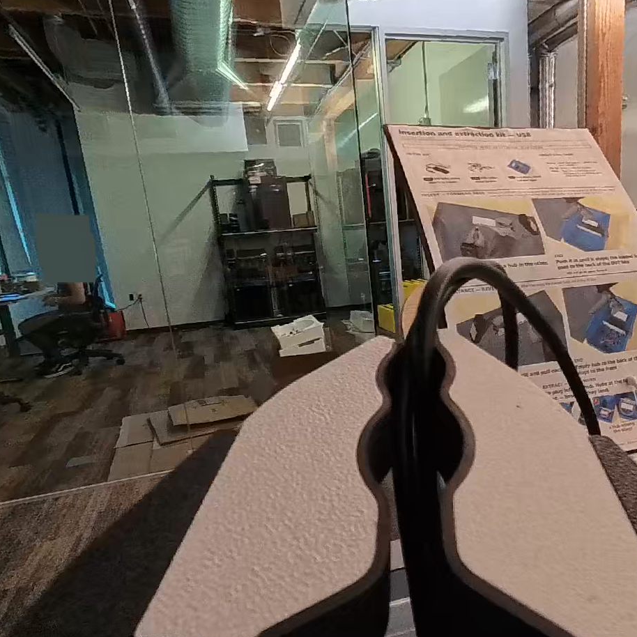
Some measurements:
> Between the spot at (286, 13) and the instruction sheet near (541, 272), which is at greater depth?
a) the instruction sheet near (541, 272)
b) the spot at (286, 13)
b)
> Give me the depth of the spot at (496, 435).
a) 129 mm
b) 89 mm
b)
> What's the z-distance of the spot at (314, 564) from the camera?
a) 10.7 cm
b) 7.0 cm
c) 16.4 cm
b)
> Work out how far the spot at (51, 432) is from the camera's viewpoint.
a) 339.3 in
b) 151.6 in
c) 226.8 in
b)
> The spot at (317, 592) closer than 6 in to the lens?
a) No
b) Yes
b)
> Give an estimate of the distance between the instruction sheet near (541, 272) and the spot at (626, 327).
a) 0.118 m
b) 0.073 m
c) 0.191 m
a)
